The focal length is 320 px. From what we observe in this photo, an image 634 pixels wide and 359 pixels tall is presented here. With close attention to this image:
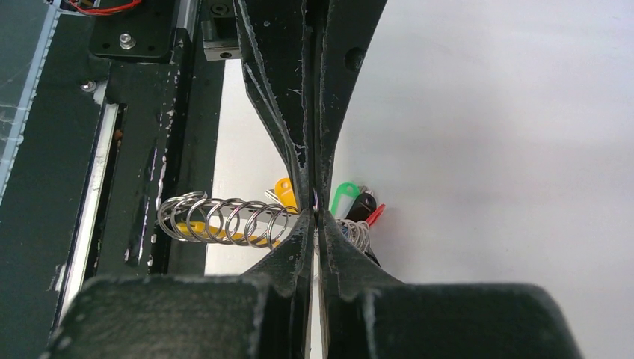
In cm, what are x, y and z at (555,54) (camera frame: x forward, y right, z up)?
(35.2, 26.1, 13.8)

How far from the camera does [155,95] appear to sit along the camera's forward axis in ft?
0.959

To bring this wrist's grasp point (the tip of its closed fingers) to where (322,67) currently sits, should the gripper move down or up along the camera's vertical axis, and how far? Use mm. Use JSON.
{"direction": "up", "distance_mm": 59}

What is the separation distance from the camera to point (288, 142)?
5.32 inches

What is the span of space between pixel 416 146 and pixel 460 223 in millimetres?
80

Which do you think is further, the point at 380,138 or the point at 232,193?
the point at 380,138

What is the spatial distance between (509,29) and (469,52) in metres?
0.063

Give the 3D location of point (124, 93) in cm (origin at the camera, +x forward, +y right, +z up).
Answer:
(29.0, -17.8, 7.9)

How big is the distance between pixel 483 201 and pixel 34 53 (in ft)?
1.423

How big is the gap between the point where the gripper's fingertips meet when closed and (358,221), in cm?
12.5

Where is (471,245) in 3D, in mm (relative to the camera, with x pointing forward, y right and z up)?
(280, 132, -58)

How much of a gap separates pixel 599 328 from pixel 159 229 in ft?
1.234

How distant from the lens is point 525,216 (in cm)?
29.3

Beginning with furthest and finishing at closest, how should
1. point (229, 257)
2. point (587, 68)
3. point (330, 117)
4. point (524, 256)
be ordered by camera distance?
point (587, 68) → point (524, 256) → point (229, 257) → point (330, 117)

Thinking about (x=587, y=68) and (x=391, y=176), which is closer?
(x=391, y=176)

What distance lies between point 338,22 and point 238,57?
0.075m

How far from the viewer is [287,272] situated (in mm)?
79

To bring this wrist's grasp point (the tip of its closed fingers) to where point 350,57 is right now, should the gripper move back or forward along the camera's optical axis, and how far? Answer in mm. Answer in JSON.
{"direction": "back", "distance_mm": 30}

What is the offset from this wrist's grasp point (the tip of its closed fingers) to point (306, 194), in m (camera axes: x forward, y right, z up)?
(0.000, -0.004, 0.010)

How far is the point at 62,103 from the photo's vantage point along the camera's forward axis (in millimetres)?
280

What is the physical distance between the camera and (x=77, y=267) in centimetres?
24.3

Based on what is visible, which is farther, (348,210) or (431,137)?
(431,137)

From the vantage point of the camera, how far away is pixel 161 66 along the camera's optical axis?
30.1cm

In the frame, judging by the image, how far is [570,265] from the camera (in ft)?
0.927

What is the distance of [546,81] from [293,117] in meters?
0.340

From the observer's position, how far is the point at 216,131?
11.64 inches

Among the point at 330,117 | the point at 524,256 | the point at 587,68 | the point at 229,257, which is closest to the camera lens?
the point at 330,117
